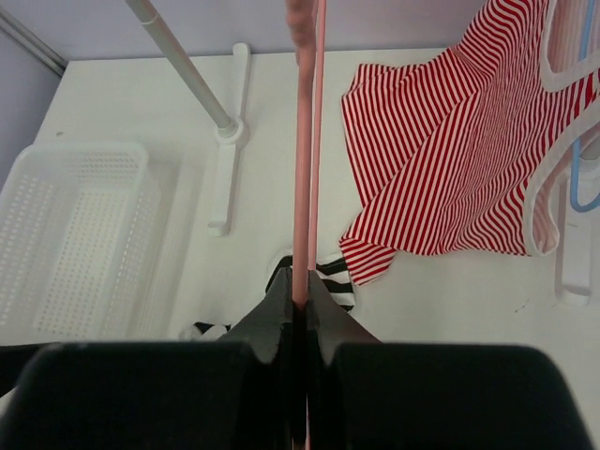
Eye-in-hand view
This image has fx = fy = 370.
- Camera-wise, the spot at x=408, y=277 or the spot at x=578, y=48, which is closer?
- Depth-wise, of the spot at x=408, y=277 and the spot at x=578, y=48, the nearer is the spot at x=578, y=48.
- The spot at x=172, y=212 is it farther from camera than the spot at x=480, y=96? Answer yes or no.
- yes
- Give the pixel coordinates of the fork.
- I can't see the fork here.
- Locate the white perforated basket with one point.
- x=75, y=234
